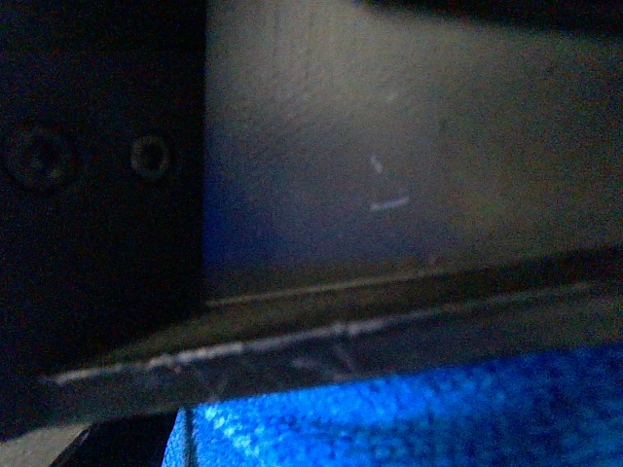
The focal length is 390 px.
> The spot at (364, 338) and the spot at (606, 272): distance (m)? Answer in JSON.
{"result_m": 0.030}
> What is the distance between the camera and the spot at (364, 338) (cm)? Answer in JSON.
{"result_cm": 4.6}
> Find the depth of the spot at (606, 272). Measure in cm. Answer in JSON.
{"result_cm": 4.6}
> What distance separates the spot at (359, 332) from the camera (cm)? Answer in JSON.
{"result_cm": 4.6}
